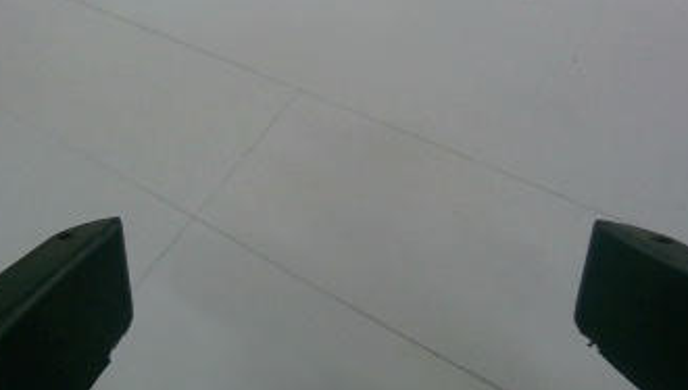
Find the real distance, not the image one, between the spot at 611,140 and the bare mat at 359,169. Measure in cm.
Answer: 12.3 cm
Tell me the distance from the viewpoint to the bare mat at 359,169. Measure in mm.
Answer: 222 mm
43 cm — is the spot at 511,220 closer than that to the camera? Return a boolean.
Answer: true
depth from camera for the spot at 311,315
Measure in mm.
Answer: 183 mm
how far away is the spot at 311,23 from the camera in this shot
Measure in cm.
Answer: 28.0 cm
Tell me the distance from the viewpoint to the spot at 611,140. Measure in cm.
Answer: 22.9 cm
